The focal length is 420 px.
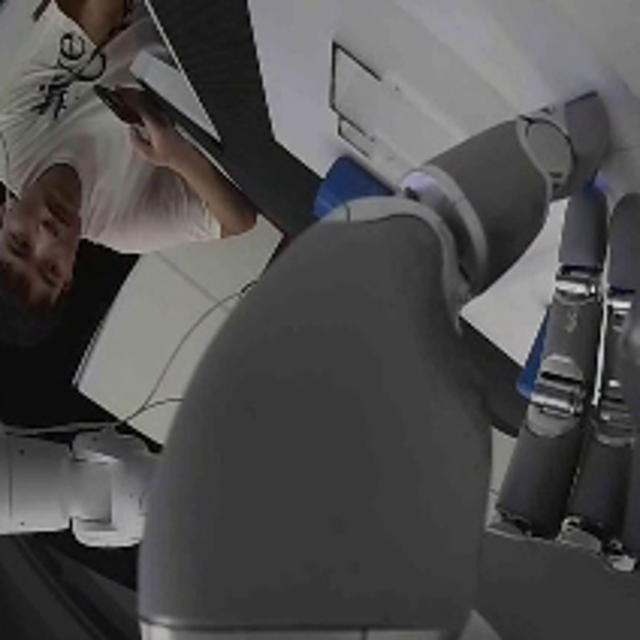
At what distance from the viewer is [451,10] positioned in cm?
9.9

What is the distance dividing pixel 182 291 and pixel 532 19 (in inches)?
55.81

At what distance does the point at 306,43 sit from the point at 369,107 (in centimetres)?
5.3

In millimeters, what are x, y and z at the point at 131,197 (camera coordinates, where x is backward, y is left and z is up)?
(-906, 436, 206)

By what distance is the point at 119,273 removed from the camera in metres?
1.367

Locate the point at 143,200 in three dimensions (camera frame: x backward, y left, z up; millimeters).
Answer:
(-923, 412, 204)

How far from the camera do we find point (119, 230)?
36.20 inches

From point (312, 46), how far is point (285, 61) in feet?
0.110

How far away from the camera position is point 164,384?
1.430m

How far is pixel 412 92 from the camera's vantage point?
11.3cm

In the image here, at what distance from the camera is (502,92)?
0.108m

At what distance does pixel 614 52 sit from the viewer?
6.3 cm

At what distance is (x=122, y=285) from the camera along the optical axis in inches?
53.99

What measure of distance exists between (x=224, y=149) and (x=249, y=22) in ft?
1.128

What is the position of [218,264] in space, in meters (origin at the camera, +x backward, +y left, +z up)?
(-1.426, 0.348, 0.146)

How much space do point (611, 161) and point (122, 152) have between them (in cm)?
96.1

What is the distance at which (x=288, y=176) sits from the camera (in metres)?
0.400
